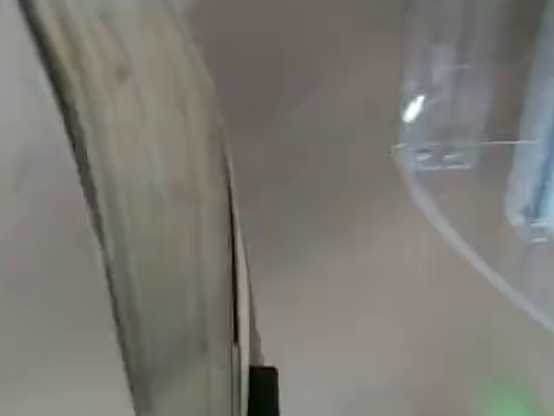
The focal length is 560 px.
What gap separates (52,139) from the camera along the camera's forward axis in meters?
0.414

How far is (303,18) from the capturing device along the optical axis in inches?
14.18

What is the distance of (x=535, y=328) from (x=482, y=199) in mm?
160

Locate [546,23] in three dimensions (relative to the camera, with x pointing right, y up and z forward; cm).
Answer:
(17.2, 11.8, 35.9)

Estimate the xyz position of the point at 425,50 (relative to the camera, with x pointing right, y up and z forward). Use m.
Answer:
(0.098, 0.105, 0.370)

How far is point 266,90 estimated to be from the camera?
1.278 feet

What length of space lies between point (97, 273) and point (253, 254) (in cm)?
13.8

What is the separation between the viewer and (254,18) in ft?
1.184

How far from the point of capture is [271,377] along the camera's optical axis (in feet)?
0.480

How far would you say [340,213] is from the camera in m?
0.448

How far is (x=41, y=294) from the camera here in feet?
1.656

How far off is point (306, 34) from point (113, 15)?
0.293 metres

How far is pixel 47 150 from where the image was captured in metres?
0.419

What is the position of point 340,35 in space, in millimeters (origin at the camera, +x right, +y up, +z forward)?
(41, 114, 366)

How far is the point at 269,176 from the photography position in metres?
0.429

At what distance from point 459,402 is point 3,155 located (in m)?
0.486

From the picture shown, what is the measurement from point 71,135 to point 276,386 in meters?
0.081

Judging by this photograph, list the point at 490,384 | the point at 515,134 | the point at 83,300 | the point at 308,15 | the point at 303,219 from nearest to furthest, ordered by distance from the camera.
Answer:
the point at 308,15
the point at 515,134
the point at 303,219
the point at 83,300
the point at 490,384

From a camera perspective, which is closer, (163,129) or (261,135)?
(163,129)

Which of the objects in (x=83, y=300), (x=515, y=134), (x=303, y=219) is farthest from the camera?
(x=83, y=300)

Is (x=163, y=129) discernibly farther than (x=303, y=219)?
No

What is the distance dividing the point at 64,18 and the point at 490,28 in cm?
33.3

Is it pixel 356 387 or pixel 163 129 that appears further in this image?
pixel 356 387
